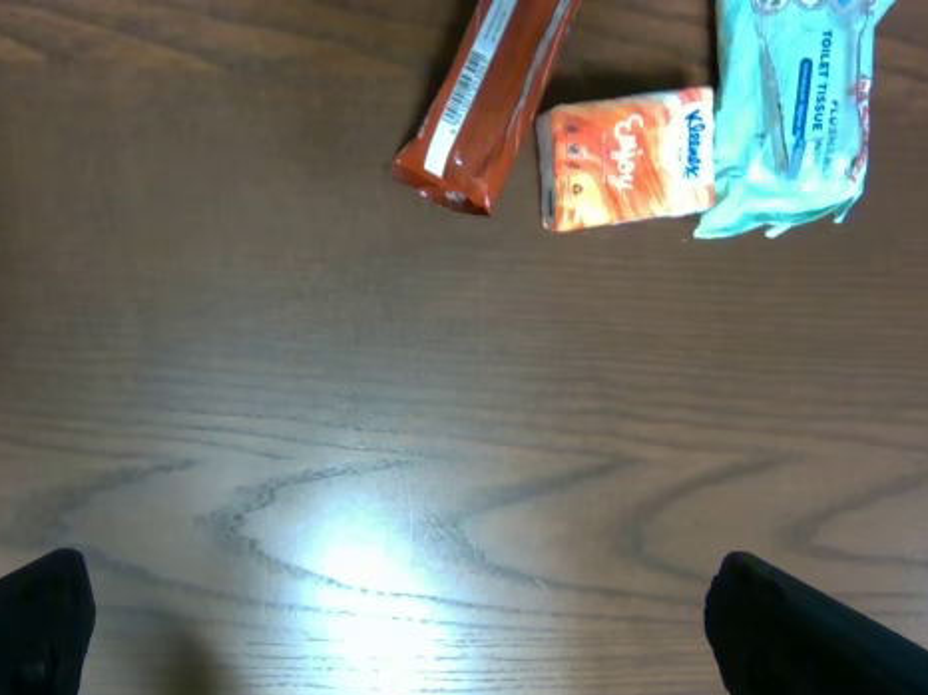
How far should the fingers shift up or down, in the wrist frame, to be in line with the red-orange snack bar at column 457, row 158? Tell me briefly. Nudge it 2.7 centimetres up.
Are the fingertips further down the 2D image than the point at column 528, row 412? Yes.
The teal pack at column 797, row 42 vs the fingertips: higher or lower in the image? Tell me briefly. The teal pack at column 797, row 42 is higher in the image.
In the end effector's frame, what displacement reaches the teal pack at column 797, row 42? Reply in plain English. Looks like 16.5 centimetres to the right, 7.4 centimetres up and 22.4 centimetres forward.
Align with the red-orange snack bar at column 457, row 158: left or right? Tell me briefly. Right for the red-orange snack bar at column 457, row 158.
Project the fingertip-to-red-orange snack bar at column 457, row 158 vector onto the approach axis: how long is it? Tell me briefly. 22.2 centimetres in the pointing direction.
